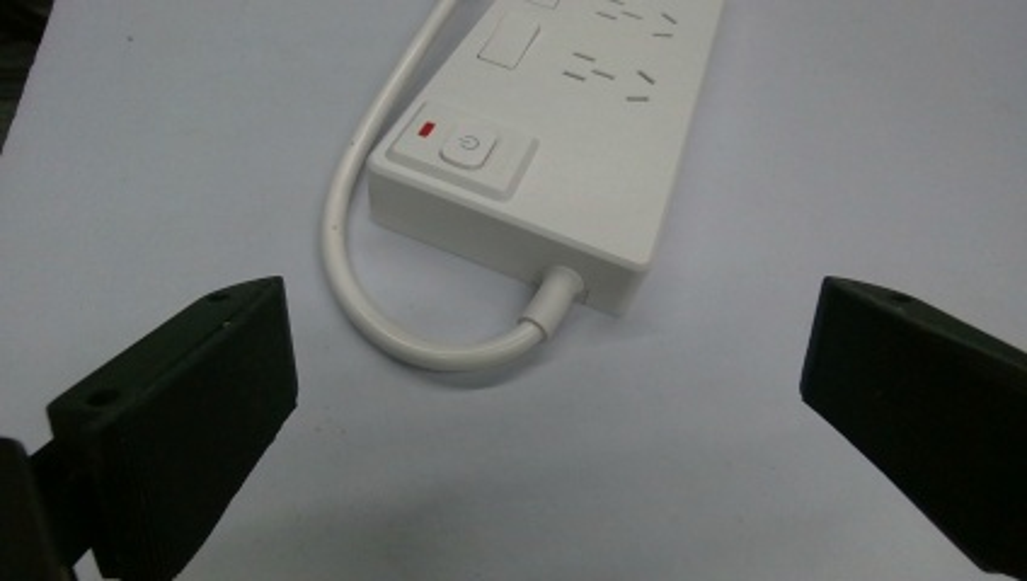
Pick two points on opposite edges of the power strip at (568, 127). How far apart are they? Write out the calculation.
Real size: about 8.5 cm
Edges: (427, 85), (680, 161)
Size in pixels = sqrt((680 - 427)^2 + (161 - 85)^2) = 264 px
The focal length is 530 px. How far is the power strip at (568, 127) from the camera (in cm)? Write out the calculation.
Depth = focal length * real size / size in pixels = 530 * 8.5 / 264 = 17.1 cm
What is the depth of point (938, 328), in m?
0.07
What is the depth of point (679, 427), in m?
0.14
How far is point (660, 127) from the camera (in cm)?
17.5
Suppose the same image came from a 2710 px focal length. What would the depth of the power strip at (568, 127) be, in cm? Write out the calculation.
Depth = focal length * real size / size in pixels = 2710 * 8.5 / 264 = 87.3 cm
